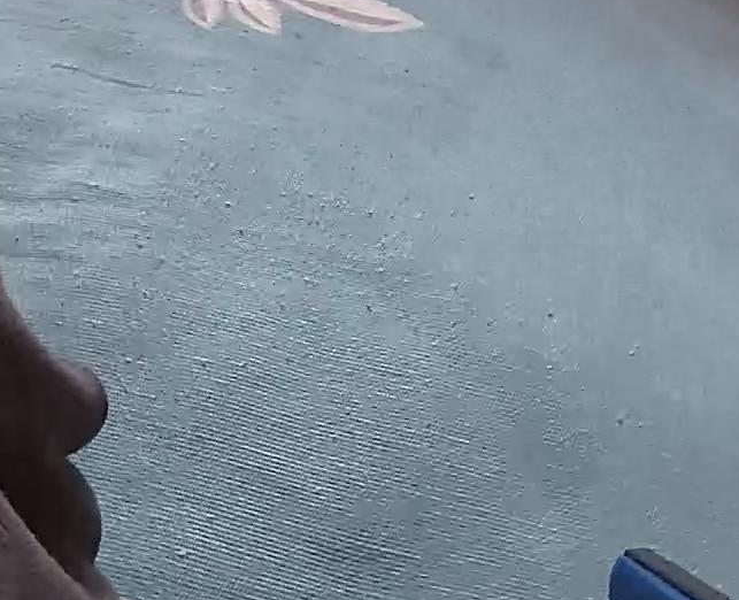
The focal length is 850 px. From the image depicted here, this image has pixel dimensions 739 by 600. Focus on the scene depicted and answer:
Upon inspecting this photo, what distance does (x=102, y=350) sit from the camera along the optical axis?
0.238 meters

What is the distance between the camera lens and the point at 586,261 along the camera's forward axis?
0.305 m

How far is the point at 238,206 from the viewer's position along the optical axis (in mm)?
288

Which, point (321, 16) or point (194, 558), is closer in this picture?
point (194, 558)

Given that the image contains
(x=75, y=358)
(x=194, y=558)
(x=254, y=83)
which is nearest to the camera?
(x=194, y=558)

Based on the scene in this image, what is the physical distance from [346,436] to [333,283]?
0.057 m

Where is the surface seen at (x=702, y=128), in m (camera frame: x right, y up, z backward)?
(0.161, 0.085, -0.388)

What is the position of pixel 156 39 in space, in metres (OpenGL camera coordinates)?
(-0.090, 0.113, -0.349)

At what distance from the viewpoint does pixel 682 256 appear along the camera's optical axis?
32.0 cm

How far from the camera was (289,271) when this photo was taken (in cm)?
27.2

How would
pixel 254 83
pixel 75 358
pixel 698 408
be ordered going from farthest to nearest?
pixel 254 83 > pixel 698 408 > pixel 75 358

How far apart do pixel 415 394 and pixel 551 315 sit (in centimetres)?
6.2

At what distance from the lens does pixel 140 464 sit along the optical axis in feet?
0.711

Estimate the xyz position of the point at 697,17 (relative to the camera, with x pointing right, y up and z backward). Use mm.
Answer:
(199, 174, -477)

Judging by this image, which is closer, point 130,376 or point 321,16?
point 130,376

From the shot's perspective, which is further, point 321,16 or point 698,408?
point 321,16

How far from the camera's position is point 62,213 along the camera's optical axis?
0.891ft

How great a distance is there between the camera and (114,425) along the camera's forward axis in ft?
0.731

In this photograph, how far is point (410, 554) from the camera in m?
0.216

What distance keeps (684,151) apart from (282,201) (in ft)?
0.637

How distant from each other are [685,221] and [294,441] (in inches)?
7.76

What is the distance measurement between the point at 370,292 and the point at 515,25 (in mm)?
207

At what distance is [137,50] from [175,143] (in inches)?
2.62
